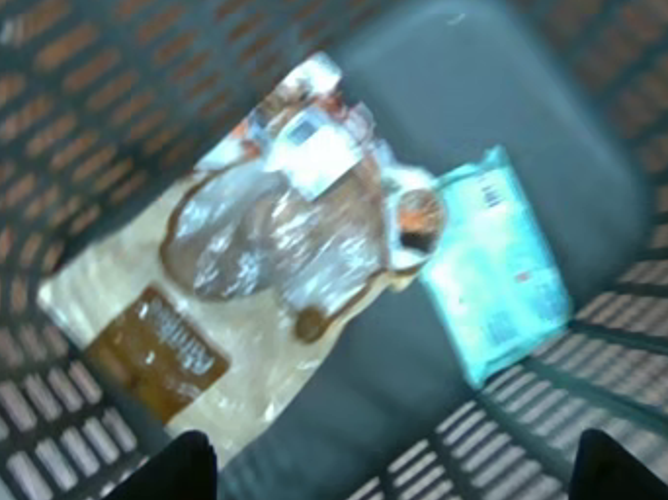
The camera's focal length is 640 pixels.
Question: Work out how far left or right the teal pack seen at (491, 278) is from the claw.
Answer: 2.6 inches to the right.

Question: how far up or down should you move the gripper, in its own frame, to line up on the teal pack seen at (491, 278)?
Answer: 4.7 inches down.

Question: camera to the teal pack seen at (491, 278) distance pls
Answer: 15.3 inches.

